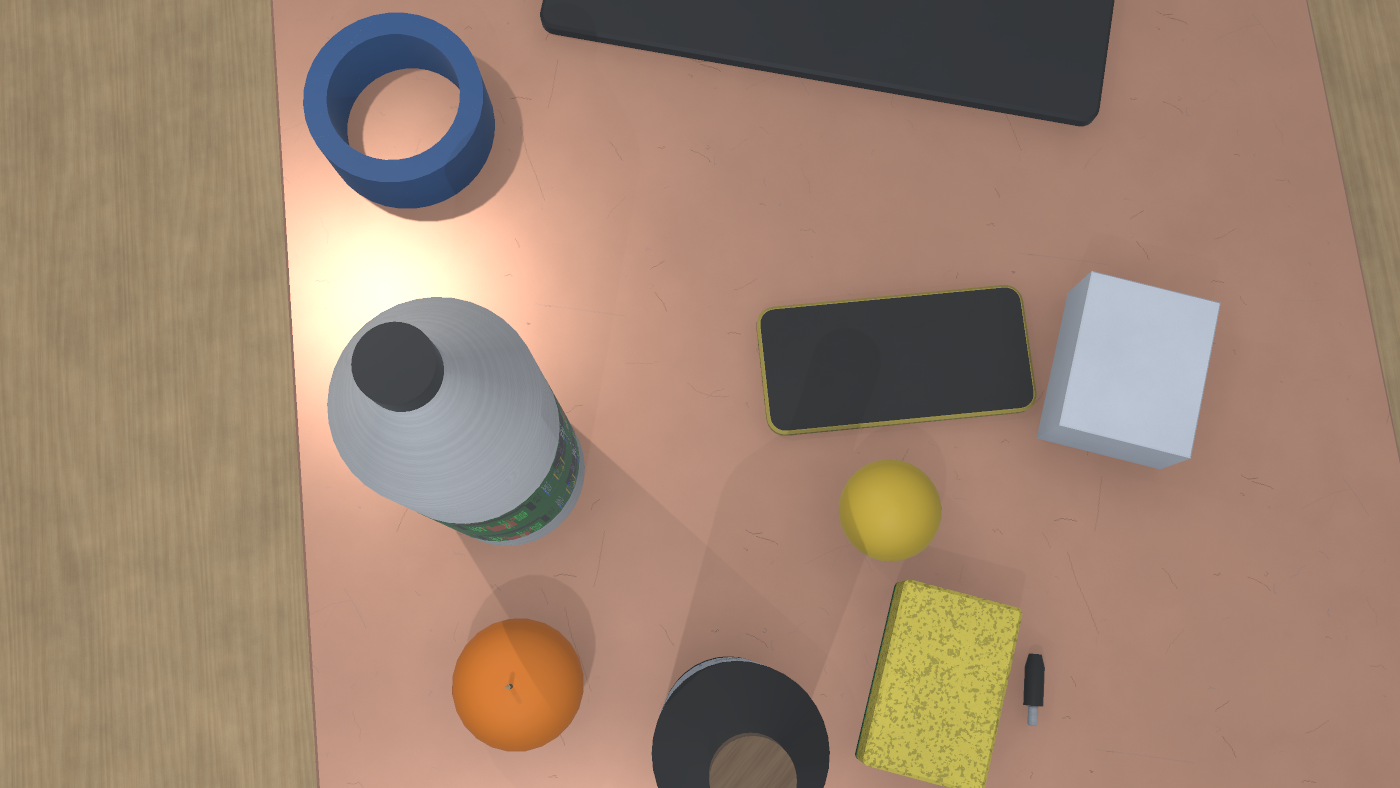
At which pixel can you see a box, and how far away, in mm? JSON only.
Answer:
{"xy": [1129, 371], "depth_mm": 748}

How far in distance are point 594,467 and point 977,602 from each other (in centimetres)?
22.9

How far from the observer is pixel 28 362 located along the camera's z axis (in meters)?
1.448

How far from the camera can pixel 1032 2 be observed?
0.828 m

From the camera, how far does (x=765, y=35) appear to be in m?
0.823

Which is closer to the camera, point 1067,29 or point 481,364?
point 481,364

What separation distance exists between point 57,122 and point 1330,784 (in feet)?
4.555

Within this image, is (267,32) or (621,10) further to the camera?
(267,32)

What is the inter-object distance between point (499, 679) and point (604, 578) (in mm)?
98

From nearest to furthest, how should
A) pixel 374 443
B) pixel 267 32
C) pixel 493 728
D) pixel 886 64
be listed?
pixel 374 443
pixel 493 728
pixel 886 64
pixel 267 32

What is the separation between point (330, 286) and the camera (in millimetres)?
806

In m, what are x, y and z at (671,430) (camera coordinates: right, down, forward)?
(-0.017, 0.021, 0.792)

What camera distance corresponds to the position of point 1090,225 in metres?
0.816

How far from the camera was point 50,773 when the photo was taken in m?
1.374

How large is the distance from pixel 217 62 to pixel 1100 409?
1138 mm

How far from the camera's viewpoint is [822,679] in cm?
76.8

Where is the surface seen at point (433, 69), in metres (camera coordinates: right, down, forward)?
(-0.162, -0.197, 0.825)

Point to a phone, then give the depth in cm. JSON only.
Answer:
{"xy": [895, 360], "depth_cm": 79.2}

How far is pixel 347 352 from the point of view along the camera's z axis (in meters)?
0.551
